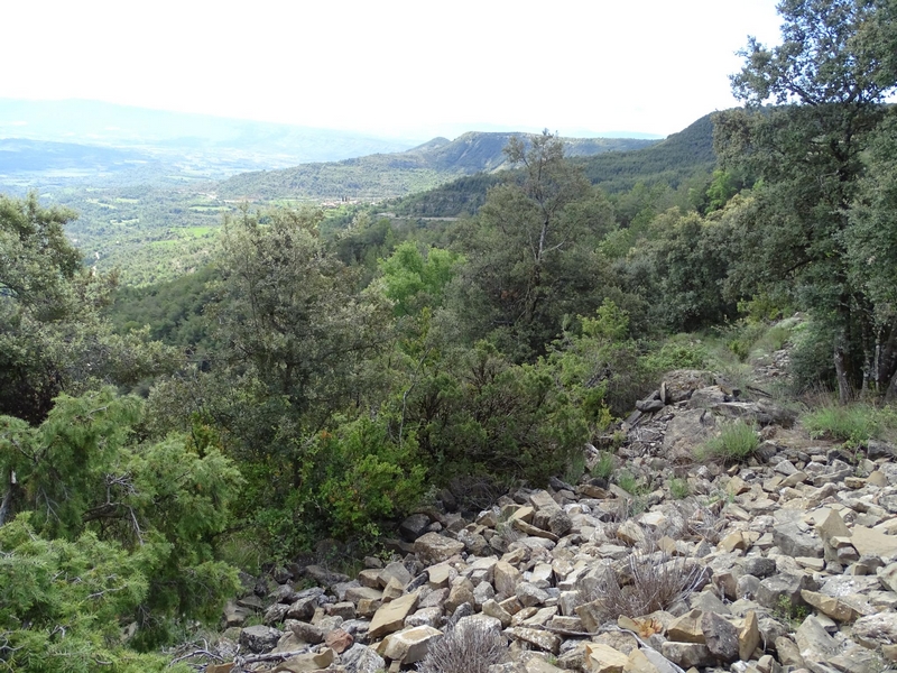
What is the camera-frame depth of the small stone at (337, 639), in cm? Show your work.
Edge pixels: (327, 633), (350, 647)
Real size across the line of sight ≈ 21.1 cm
Size in pixels = √((350 − 327)² + (647 − 633)²) = 27 px
Focal length ≈ 590 px
Distance = focal length × real size / size in pixels = 590 × 21.1 / 27 = 461.1 cm
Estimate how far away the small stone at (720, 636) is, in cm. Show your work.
Edge pixels: (713, 611), (726, 662)
Real size across the line of sight ≈ 30.8 cm
Size in pixels = √((726 − 713)² + (662 − 611)²) = 53 px
Distance = focal length × real size / size in pixels = 590 × 30.8 / 53 = 342.9 cm
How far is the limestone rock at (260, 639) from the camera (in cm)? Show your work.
Edge pixels: (239, 638), (280, 638)
Real size across the line of sight ≈ 34.2 cm
Size in pixels = 280 − 239 = 41 px
Distance = focal length × real size / size in pixels = 590 × 34.2 / 41 = 492.1 cm
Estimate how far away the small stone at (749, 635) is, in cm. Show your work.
Edge pixels: (749, 611), (749, 659)
Real size across the line of sight ≈ 28.6 cm
Size in pixels = 659 − 611 = 48 px
Distance = focal length × real size / size in pixels = 590 × 28.6 / 48 = 351.5 cm
